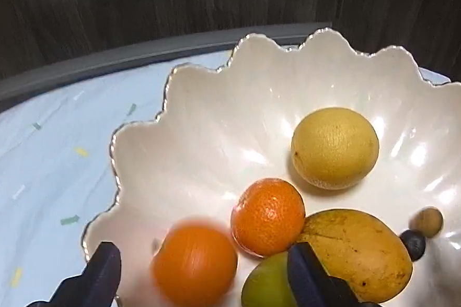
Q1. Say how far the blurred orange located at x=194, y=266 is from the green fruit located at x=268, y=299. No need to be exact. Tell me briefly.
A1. Roughly 39 millimeters.

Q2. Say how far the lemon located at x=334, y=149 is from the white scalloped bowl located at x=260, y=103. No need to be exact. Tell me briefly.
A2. Roughly 73 millimeters.

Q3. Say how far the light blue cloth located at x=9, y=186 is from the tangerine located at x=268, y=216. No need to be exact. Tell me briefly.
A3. Roughly 215 millimeters.

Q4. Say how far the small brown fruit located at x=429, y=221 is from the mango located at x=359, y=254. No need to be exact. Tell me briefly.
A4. Roughly 75 millimeters.

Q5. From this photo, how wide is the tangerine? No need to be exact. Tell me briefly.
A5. Somewhere near 40 millimeters.

